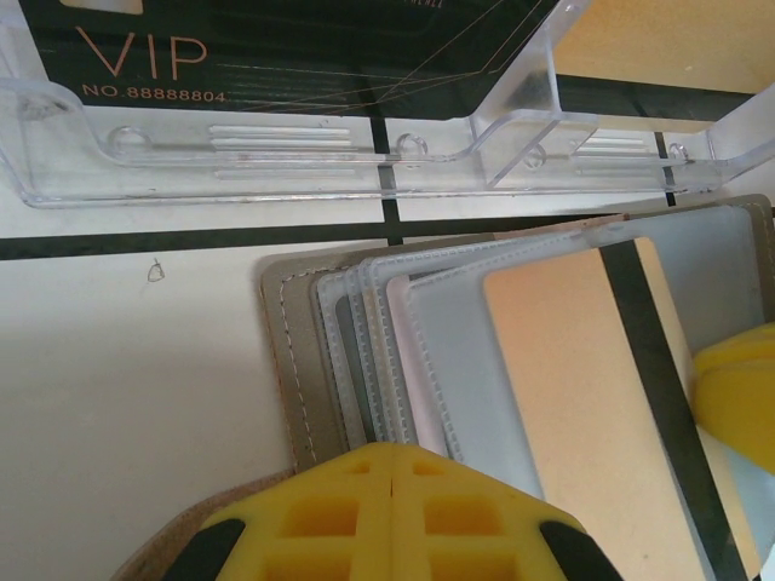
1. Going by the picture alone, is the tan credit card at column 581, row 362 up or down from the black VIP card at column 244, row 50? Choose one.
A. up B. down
B
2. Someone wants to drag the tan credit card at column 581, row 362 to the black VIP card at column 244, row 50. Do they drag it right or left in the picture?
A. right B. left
B
